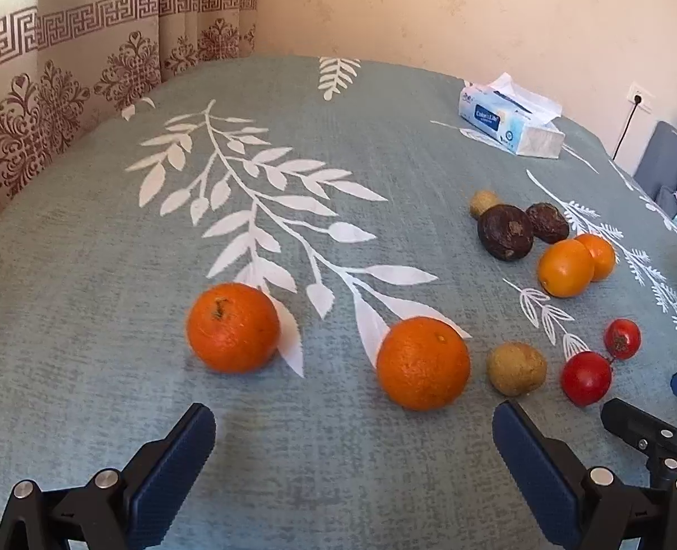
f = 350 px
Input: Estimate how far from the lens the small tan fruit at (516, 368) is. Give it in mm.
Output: ~134 mm
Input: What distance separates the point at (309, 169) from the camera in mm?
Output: ~267 mm
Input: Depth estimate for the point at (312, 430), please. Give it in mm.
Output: ~125 mm
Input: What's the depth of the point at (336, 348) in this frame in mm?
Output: ~155 mm
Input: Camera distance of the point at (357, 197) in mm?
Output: ~244 mm
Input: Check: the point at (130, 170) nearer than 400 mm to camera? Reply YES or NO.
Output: YES
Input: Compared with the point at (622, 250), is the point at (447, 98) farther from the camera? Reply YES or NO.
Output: YES
